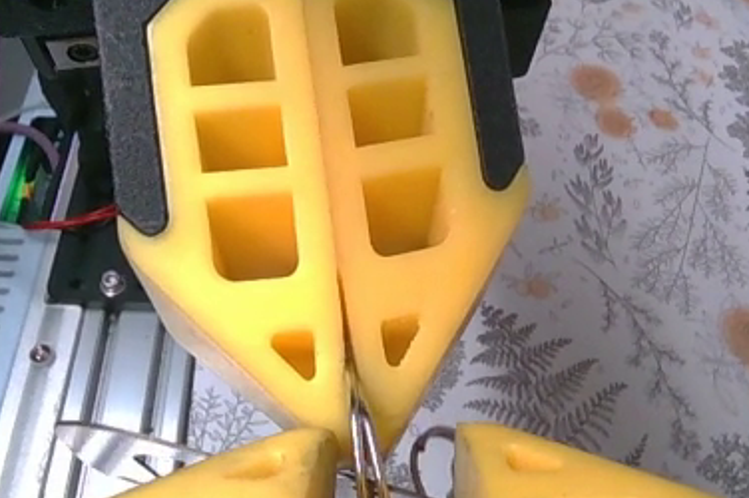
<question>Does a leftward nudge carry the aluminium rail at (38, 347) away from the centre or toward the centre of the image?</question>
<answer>away from the centre</answer>
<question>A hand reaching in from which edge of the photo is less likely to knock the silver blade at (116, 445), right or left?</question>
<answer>right</answer>
